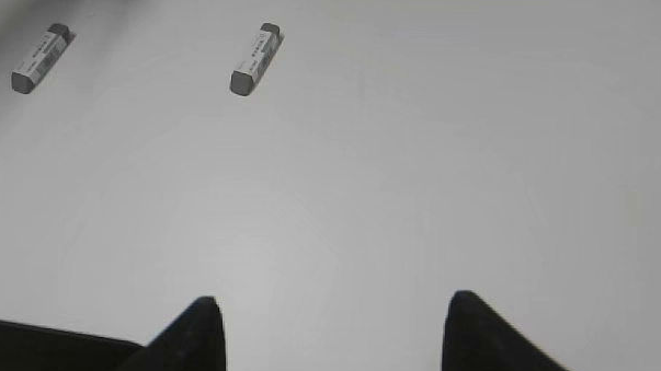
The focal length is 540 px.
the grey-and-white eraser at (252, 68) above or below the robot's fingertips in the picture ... above
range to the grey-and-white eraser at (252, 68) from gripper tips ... 0.32 metres
